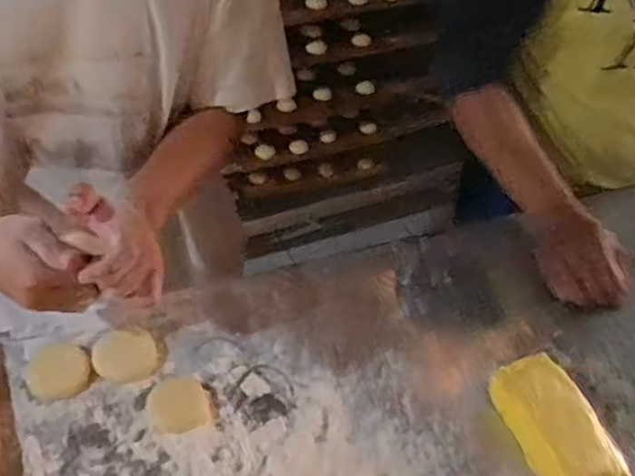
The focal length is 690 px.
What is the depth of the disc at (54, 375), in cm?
69.0
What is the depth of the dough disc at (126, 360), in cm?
71.5
